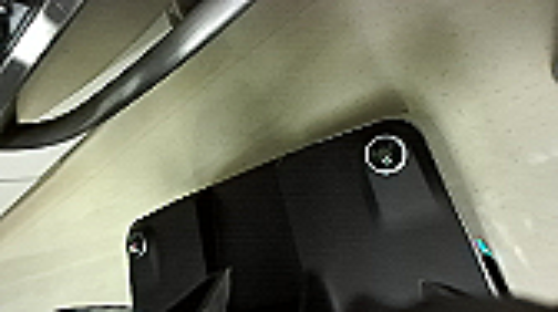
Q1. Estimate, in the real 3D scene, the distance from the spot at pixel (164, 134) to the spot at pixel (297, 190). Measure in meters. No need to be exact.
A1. 0.71 meters

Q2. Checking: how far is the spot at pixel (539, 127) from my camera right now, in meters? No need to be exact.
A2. 0.56 meters

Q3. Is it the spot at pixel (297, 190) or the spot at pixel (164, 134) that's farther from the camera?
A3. the spot at pixel (164, 134)

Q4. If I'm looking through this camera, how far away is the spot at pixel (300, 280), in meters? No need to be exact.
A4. 0.47 meters

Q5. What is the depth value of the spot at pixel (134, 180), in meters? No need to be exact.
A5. 1.11 meters

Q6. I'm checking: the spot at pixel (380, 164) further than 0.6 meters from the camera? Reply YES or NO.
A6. NO

